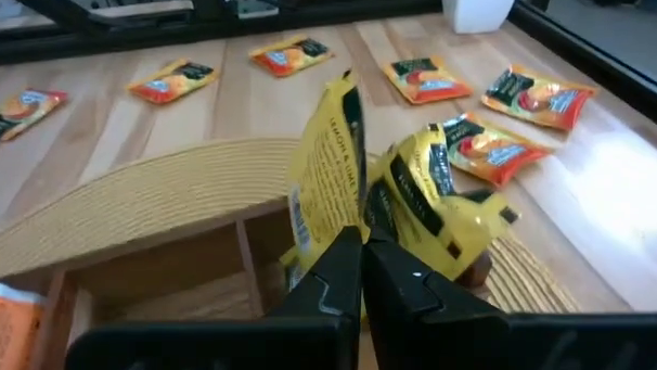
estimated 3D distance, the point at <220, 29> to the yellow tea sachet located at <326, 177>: 39.7 cm
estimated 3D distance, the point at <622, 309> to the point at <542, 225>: 5.7 cm
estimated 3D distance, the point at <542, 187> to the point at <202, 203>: 22.9 cm
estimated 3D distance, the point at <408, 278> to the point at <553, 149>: 23.5 cm
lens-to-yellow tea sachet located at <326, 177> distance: 11.5 cm
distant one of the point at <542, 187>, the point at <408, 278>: the point at <542, 187>
